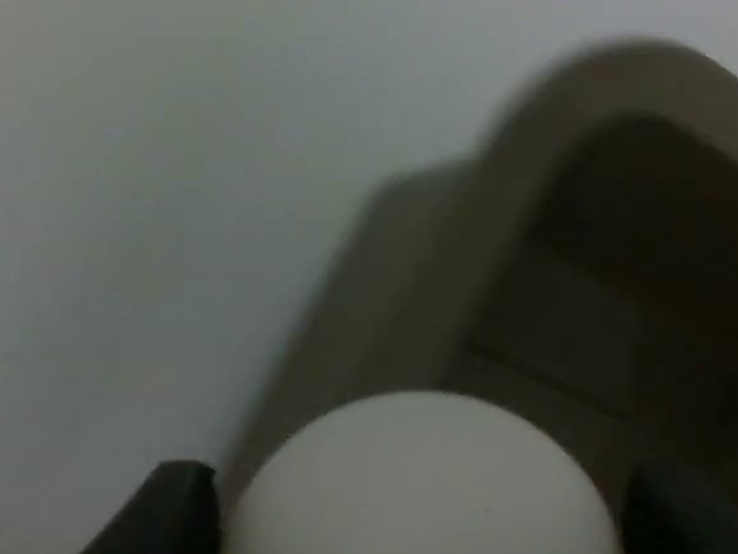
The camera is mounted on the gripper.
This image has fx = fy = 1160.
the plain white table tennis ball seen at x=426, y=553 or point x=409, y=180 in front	plain white table tennis ball seen at x=426, y=553
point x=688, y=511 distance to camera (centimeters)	10
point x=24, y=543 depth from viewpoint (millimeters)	276
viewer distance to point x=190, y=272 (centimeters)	28
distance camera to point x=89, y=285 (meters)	0.27
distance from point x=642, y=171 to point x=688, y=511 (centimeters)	15
